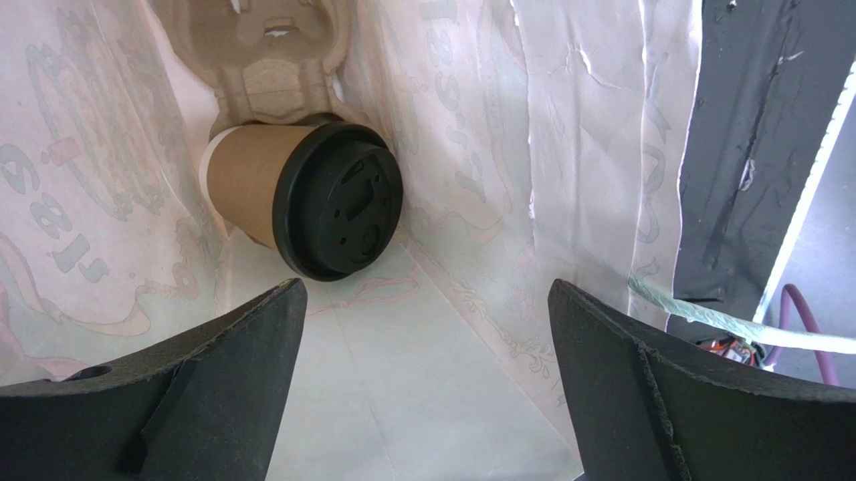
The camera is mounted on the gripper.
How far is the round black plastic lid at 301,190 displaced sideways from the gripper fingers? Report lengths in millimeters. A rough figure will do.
Left by 63 mm.
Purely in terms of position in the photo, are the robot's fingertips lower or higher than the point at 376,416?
Higher.
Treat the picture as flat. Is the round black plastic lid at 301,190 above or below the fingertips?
Above.
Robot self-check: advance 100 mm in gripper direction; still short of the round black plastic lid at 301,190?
No.
